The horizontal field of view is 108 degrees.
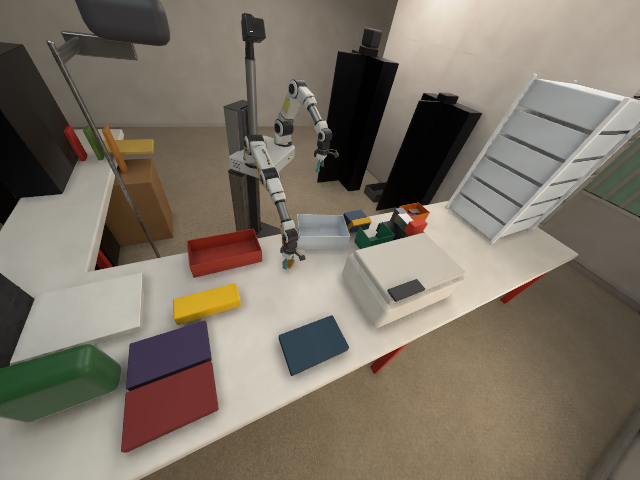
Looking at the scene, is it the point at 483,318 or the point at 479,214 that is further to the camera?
the point at 483,318

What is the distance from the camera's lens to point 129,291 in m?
1.002

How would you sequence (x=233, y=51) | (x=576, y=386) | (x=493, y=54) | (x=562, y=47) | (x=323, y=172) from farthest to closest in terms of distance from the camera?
(x=233, y=51) > (x=323, y=172) > (x=493, y=54) > (x=576, y=386) > (x=562, y=47)

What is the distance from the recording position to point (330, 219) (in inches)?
59.13

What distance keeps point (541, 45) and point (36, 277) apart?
3.438 metres

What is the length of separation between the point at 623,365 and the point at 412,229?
8.083 ft

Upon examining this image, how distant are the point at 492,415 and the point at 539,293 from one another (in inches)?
62.47

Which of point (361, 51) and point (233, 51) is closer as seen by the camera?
point (361, 51)

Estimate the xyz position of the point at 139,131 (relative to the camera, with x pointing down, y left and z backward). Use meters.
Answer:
(-1.718, 2.858, -3.661)

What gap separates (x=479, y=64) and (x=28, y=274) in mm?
3472

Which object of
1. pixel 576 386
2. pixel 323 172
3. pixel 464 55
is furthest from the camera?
pixel 323 172

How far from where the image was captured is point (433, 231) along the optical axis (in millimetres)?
1704

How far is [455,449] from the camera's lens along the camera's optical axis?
4.614 feet

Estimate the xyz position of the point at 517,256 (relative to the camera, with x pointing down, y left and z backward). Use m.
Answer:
(0.117, -1.403, -1.643)

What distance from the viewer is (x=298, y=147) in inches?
162.63

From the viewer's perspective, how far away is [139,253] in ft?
6.749

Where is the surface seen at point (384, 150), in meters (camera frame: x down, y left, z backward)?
(-1.333, -0.961, -3.444)

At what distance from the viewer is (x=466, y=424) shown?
1.508 m

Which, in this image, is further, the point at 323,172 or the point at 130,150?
the point at 323,172

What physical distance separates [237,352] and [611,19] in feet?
9.478

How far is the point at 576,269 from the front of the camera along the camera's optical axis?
2823 mm

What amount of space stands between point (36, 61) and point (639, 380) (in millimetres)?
7137

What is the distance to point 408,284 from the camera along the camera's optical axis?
1.005 m
